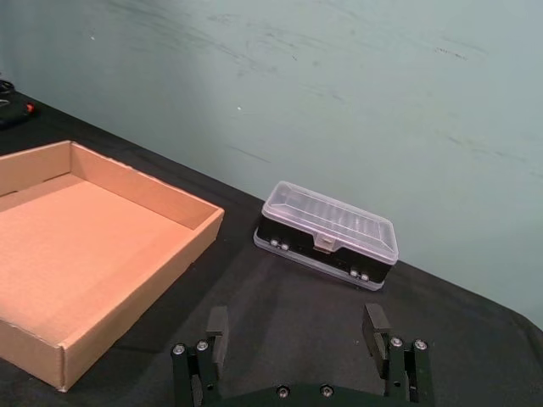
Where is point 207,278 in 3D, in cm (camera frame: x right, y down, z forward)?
(-6.0, 7.0, 31.4)

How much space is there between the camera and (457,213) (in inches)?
25.56

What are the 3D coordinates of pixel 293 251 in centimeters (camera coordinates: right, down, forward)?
(2.5, 5.2, 37.1)

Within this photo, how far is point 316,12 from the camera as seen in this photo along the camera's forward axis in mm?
605

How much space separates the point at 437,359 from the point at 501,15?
0.527m

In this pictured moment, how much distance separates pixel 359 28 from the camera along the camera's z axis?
1.938ft

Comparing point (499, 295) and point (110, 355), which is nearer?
point (110, 355)

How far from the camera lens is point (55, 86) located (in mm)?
875

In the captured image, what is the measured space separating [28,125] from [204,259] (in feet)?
1.124

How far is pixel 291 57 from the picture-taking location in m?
0.648

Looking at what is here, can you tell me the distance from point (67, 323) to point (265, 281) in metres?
0.173

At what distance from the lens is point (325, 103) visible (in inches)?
25.93

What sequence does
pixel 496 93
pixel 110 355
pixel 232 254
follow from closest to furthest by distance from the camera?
pixel 110 355 → pixel 232 254 → pixel 496 93

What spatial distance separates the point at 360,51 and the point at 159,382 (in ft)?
1.972

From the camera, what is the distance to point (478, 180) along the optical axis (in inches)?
24.19

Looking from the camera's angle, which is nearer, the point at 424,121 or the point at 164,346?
the point at 164,346

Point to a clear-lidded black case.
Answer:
(327, 233)

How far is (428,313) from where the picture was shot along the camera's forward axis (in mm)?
374
